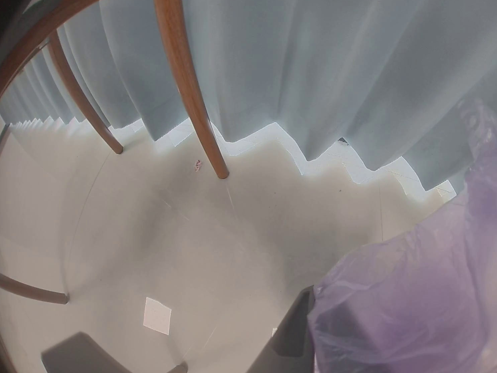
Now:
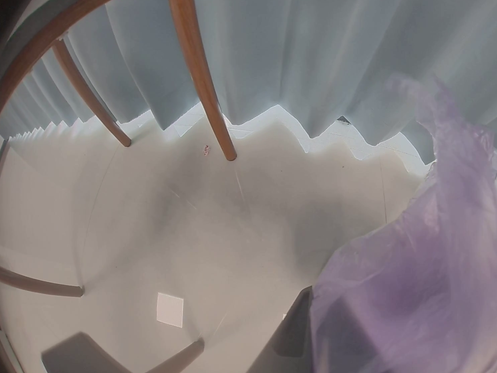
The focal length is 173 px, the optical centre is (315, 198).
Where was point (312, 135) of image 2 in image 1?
[309, 158]
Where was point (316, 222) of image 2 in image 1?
[308, 250]
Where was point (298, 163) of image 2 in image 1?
[293, 185]
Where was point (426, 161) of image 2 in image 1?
[427, 187]
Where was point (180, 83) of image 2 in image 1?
[174, 93]
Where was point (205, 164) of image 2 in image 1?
[196, 181]
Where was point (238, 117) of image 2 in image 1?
[232, 133]
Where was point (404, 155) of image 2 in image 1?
[404, 179]
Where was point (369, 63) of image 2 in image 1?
[374, 84]
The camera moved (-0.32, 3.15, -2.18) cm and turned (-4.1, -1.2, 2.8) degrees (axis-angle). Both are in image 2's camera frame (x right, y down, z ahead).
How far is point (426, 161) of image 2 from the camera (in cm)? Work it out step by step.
Match in image 1: (427, 187)
Lens distortion: too large to triangulate
Depth by eye ~ 47.7 cm
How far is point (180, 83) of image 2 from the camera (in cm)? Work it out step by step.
Match in image 1: (174, 93)
Lens distortion: too large to triangulate
Depth by eye ~ 28.5 cm
